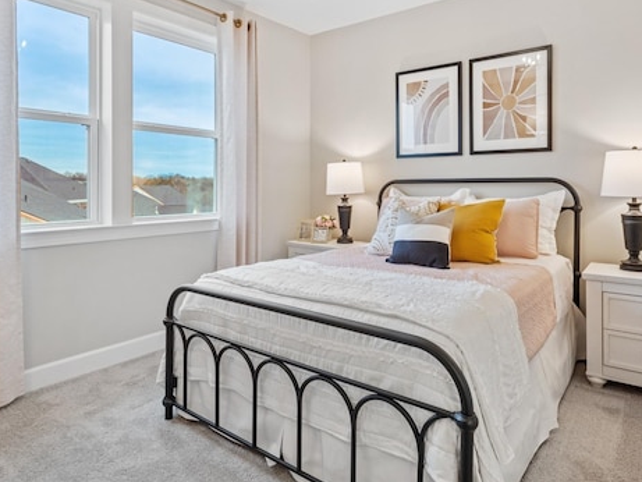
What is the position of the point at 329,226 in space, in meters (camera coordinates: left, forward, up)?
(-0.08, 4.12, 0.13)

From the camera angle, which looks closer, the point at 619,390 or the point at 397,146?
the point at 619,390

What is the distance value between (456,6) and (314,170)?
1.87 m

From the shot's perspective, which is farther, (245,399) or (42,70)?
(42,70)

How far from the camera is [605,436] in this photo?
6.87 feet

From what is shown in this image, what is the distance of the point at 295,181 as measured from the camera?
447 cm

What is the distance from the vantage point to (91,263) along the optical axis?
307 cm

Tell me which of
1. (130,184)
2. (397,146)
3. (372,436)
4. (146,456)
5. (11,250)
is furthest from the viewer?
(397,146)

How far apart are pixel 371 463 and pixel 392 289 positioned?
67cm

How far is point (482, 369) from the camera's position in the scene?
1.49 m

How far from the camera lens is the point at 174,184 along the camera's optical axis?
3.63m

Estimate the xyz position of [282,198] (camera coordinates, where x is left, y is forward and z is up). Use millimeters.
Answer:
(350, 4329, 388)

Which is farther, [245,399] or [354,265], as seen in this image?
[354,265]

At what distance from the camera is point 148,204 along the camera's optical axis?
11.4ft

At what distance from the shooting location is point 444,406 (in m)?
1.39

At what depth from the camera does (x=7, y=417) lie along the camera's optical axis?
244 centimetres

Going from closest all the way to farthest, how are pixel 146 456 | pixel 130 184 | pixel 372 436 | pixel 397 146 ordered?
pixel 372 436 < pixel 146 456 < pixel 130 184 < pixel 397 146

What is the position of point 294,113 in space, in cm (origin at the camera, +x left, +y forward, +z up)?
(24, 444, 119)

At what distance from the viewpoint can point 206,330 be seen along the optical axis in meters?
2.17

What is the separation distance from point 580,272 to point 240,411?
2343 millimetres

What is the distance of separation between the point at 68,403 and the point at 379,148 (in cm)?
292

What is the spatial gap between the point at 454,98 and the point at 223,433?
2.85 m

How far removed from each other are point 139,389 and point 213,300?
1.00 metres
